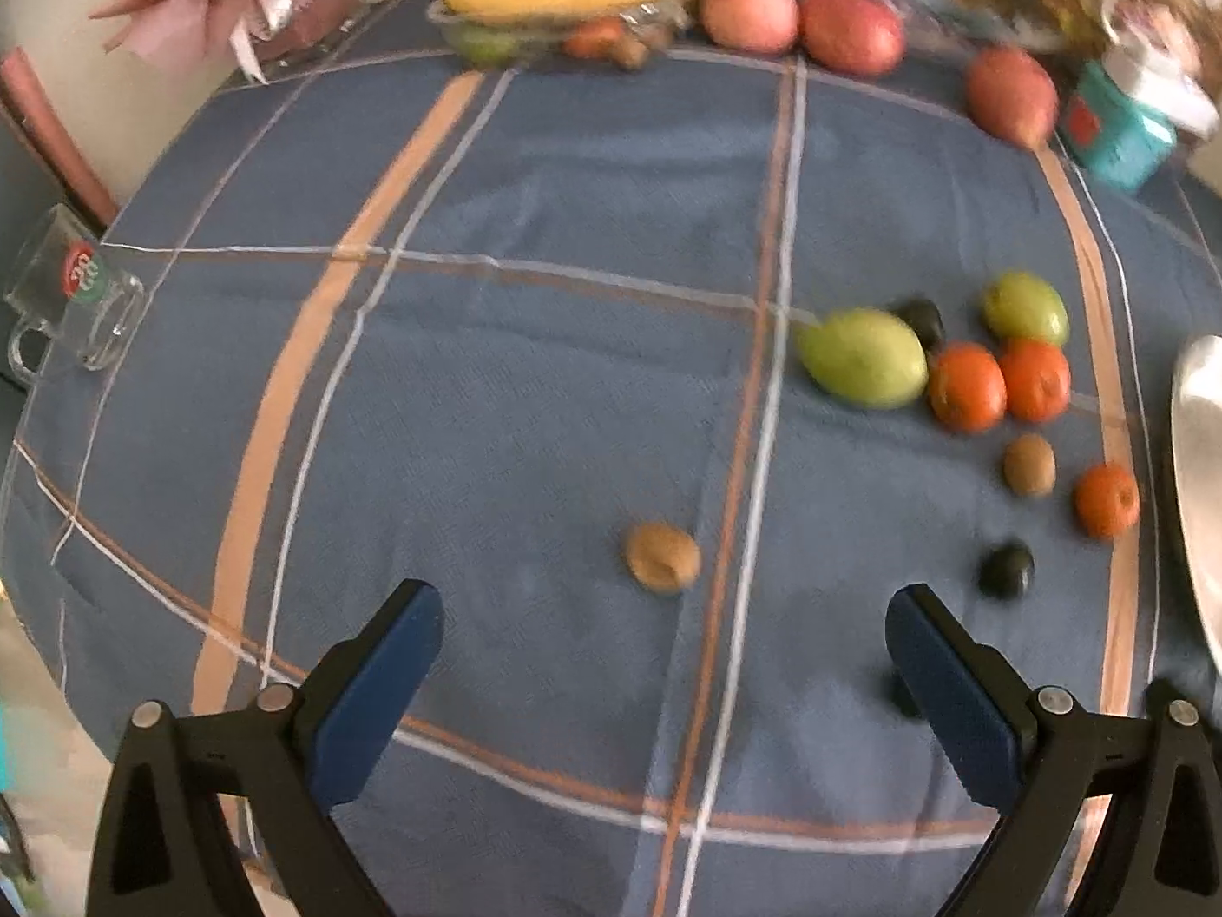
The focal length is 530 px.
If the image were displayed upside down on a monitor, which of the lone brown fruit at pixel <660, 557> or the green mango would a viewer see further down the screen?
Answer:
The green mango
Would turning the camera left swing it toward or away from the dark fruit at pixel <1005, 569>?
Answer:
Away from
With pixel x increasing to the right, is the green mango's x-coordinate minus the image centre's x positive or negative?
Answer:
Positive
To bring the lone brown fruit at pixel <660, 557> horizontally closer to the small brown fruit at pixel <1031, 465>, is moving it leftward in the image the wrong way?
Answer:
Yes
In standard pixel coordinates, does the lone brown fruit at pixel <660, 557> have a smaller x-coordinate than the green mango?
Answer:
Yes
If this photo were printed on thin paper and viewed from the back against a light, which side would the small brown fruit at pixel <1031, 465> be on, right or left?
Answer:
Left
